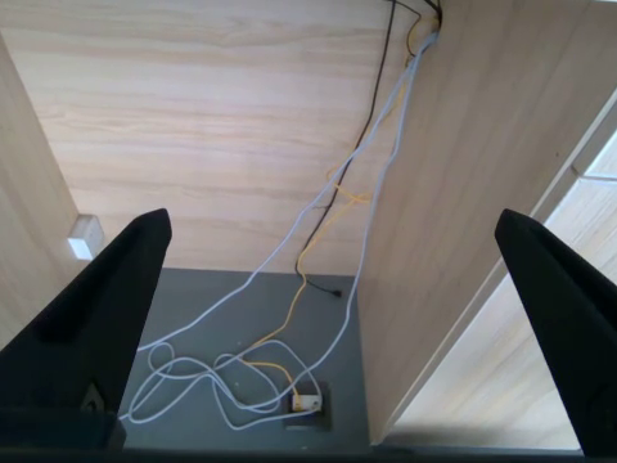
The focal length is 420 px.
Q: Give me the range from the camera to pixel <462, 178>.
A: 592 mm
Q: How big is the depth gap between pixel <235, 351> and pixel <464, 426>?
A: 286 mm
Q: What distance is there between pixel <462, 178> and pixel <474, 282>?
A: 145 mm
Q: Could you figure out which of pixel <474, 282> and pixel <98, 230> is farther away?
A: pixel <98, 230>
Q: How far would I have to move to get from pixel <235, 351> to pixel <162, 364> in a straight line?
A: 174 mm
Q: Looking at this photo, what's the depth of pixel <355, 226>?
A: 1087 mm
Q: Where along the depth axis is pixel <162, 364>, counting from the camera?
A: 1043 mm
